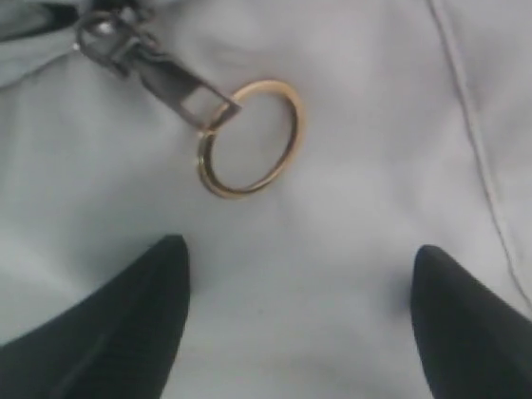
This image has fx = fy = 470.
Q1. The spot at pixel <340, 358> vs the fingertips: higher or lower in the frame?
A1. Lower.

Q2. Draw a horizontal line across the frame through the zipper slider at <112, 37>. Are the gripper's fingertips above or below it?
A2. Below.

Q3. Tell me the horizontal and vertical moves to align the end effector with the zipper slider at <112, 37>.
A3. 4.1 cm left / 5.9 cm up.

